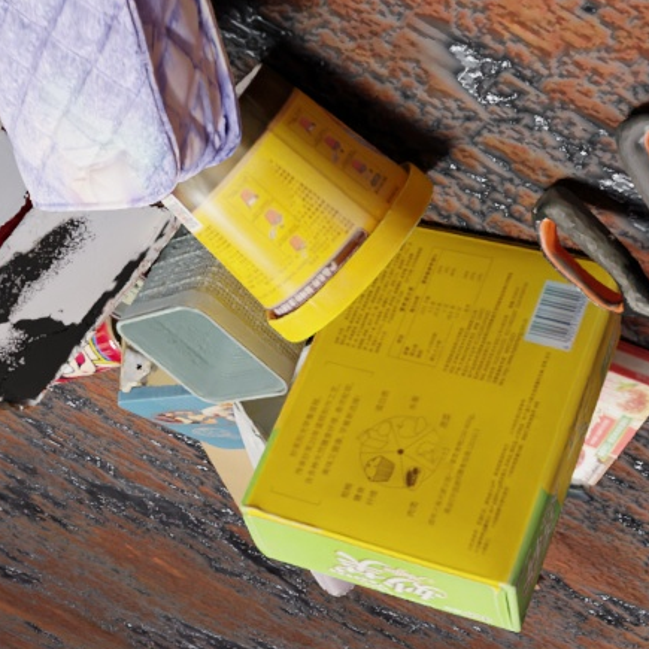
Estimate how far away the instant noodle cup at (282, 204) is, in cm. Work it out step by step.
Edges: (237, 88), (424, 213)
Physical size ≈ 12.3 cm
Apparent size = √((424 − 237)² + (213 − 88)²) = 225 px
Focal length ≈ 1370 px
Depth = focal length × physical size ÷ apparent size = 1370 × 12.3 ÷ 225 = 74.9 cm
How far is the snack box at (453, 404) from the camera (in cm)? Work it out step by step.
Edges: (491, 239), (378, 592)
Physical size ≈ 21.0 cm
Apparent size = √((491 − 378)² + (592 − 239)²) = 371 px
Depth = focal length × physical size ÷ apparent size = 1370 × 21.0 ÷ 371 = 77.5 cm
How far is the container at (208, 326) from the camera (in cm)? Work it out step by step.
Edges: (153, 264), (283, 394)
Physical size ≈ 11.5 cm
Apparent size = √((283 − 153)² + (394 − 264)²) = 184 px
Depth = focal length × physical size ÷ apparent size = 1370 × 11.5 ÷ 184 = 85.6 cm
